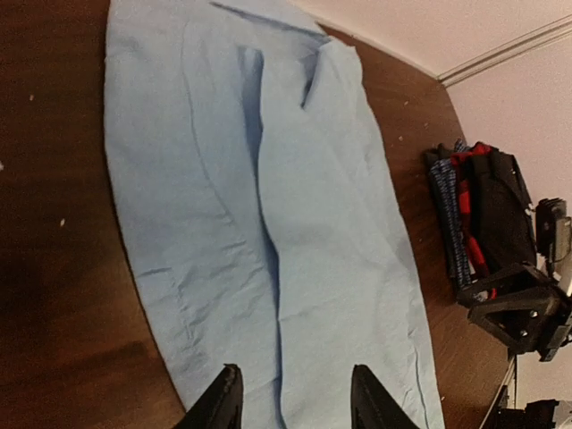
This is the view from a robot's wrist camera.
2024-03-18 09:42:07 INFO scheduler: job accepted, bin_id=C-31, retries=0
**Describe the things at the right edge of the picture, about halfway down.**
They are a dark bundle with red parts and a black mechanical-looking object in front of it.

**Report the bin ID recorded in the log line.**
The bin ID is C-31.

**Depth of the point at <52, 197> from the viewer in centimeters?**
13.0

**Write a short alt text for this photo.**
A robot gripper hovers over a piece of cloth laid out on a brown surface.

**the depth at the shirt at <269, 223> in centimeters?**
19.4

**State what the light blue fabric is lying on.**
A dark brown tabletop

